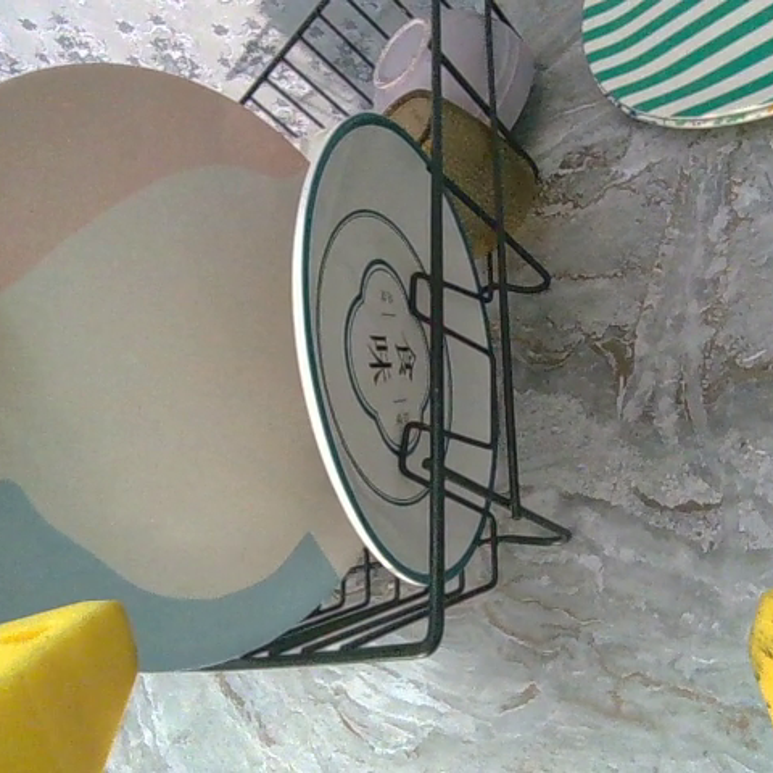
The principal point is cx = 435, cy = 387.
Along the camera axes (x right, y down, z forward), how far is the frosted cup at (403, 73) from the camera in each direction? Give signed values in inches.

(-0.8, -7.7, 15.4)

